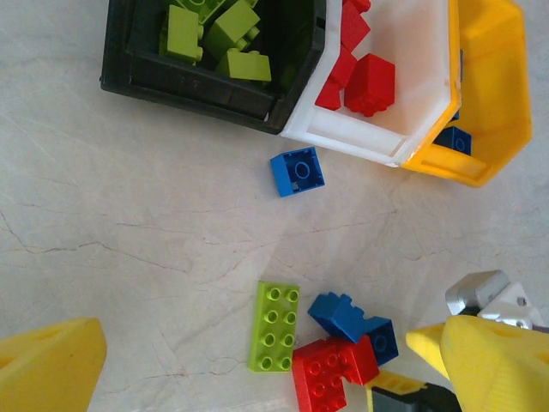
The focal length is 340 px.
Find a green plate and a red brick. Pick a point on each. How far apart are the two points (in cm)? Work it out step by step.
Green plate: at (274, 326), depth ≈ 24.6 cm
Red brick: at (329, 373), depth ≈ 25.2 cm
Offset across the image ≈ 5.6 cm
Depth offset = 25.2 − 24.6 = 0.6 cm
Distance = √(offset across the image² + depth offset²) = √(5.6² + 0.6²) = 5.6 cm
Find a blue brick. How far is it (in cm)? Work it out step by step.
Location: (297, 170)
Edges: (274, 177), (319, 164)
Size in the image = √((319 − 274)² + (177 − 164)²) = 47 px
True size ≈ 3.8 cm
Distance = focal length × true size ÷ size in the image = 340 × 3.8 ÷ 47 = 27.5 cm
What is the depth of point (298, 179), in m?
0.259
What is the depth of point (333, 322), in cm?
24.9
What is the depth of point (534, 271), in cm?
43.8
